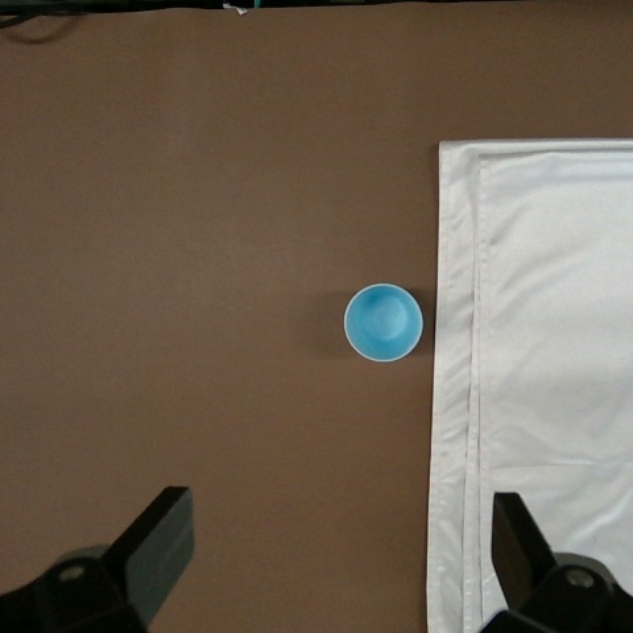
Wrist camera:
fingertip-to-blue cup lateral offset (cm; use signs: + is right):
+1.9
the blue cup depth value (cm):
58.1
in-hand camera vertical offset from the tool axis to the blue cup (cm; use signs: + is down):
-2.5
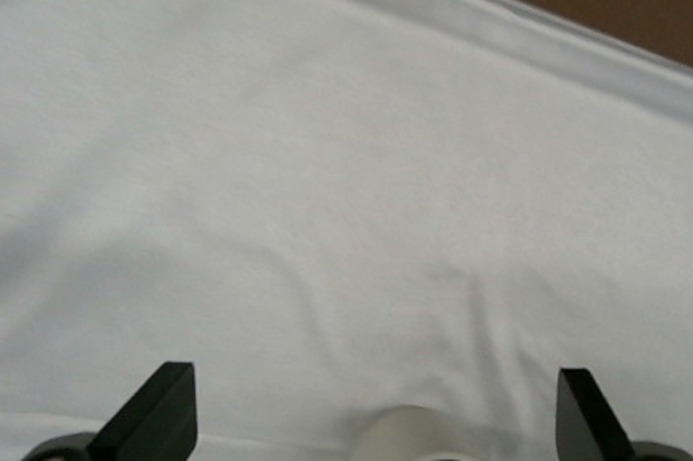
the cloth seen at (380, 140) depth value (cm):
43.8
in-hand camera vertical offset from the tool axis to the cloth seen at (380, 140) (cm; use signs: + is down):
-5.4
